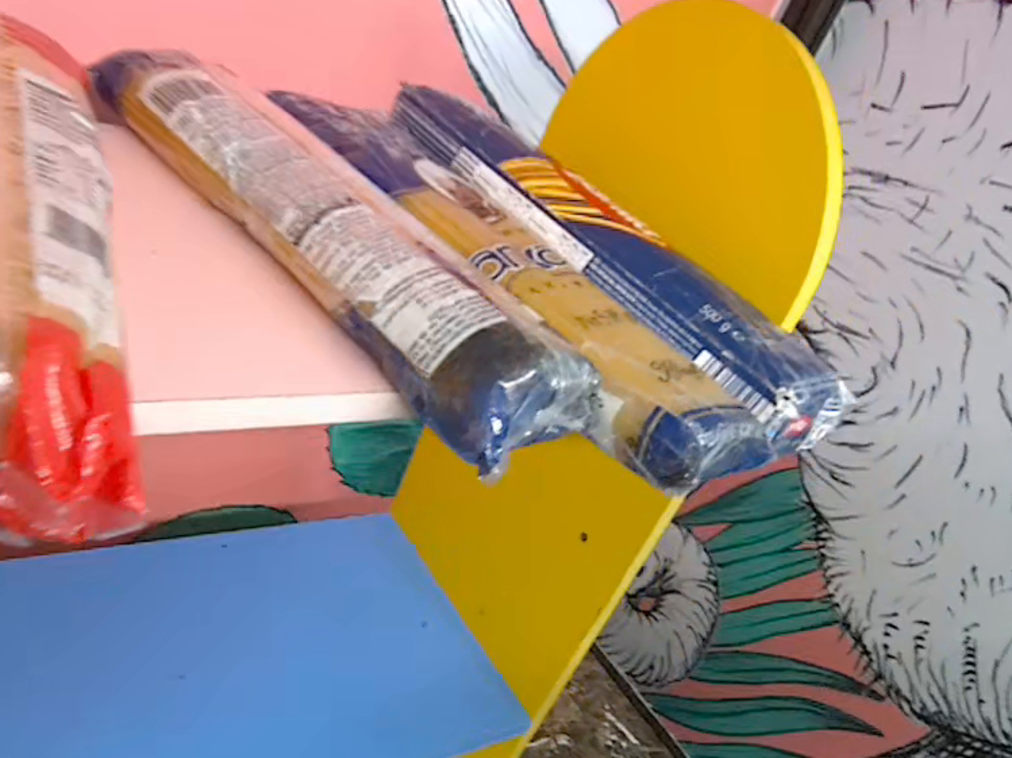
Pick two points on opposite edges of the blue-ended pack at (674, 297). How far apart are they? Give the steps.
Actual span ~ 26.5 cm
Opposite edges: (424, 86), (830, 430)
Apparent span = sqrt((830 - 424)**2 + (430 - 86)**2) = 532 px
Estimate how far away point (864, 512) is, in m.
0.763
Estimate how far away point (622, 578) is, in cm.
53.9
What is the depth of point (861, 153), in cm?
73.3
